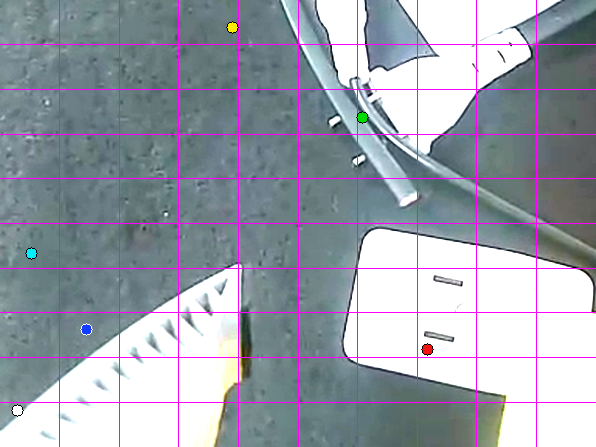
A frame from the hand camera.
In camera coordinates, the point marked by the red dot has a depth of 6 inches.
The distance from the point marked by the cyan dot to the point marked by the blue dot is 1 inch.
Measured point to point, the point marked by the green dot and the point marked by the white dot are 4 inches apart.
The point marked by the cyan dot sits 7 inches from the camera.
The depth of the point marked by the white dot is 7 inches.
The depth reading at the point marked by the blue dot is 7 inches.
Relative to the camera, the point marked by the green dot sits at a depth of 6 inches.
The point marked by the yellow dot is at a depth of 7 inches.
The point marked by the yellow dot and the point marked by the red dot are 4 inches apart.
